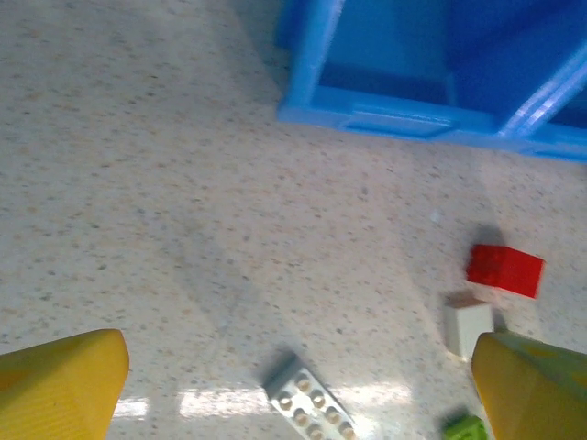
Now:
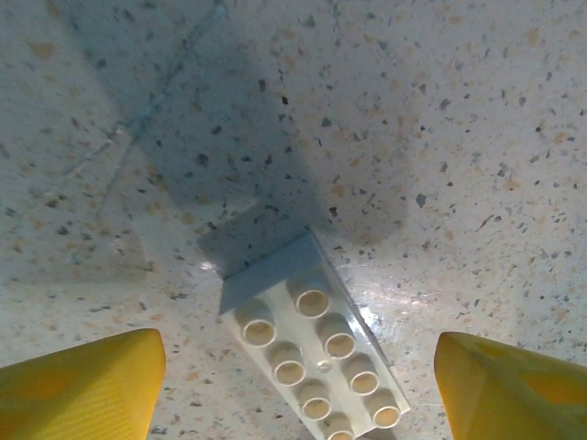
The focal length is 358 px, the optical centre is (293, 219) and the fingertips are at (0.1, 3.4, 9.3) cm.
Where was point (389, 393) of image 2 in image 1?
[348, 423]
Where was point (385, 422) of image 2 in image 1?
[350, 438]
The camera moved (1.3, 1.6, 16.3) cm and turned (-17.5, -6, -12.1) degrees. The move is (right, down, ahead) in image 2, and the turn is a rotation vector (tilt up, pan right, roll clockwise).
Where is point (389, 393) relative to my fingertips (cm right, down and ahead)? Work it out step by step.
Match in image 1: (348, 423)
Lens distortion: small
Without the rotation = (348, 423) rotated by (17.5, 6, 12.1) degrees = (349, 308)
Shift in y = 308 - 393 = -85 px
Pixels from centre = 308 - 219 = 89 px
Depth = (focal length * move down - pixels from centre * move ahead) / shift = (358 * 1.6 - 89 * 16.3) / (-85) = (572.8 - 1450.7) / (-85) = -877.9 / (-85) = 10.3 cm
Right of the camera = (x - centre x) * depth / focal length = (389 - 293) * 10.3 / 358 = 2.8 cm
Down from the camera = (y - centre y) * depth / focal length = (393 - 219) * 10.3 / 358 = 5.0 cm
From the fingertips = (right, down, depth) - fingertips = (2.8, 5.0, 10.3) - (0.1, 3.4, 9.3) = (2.7, 1.6, 1.0) cm
Between the fingers? no
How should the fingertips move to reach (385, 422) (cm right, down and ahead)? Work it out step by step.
Match in image 1: (350, 438)
Lens distortion: small
Without the rotation = (350, 438) rotated by (17.5, 6, 12.1) degrees = (348, 320)
Shift in y = 320 - 422 = -102 px
Pixels from centre = 320 - 219 = 101 px
Depth = (focal length * move down - pixels from centre * move ahead) / shift = (358 * 1.6 - 101 * 16.3) / (-102) = (572.8 - 1646.3) / (-102) = -1073.5 / (-102) = 10.5 cm
Right of the camera = (x - centre x) * depth / focal length = (385 - 293) * 10.5 / 358 = 2.7 cm
Down from the camera = (y - centre y) * depth / focal length = (422 - 219) * 10.5 / 358 = 6.0 cm
From the fingertips = (right, down, depth) - fingertips = (2.7, 6.0, 10.5) - (0.1, 3.4, 9.3) = (2.6, 2.6, 1.2) cm
Between the fingers? no
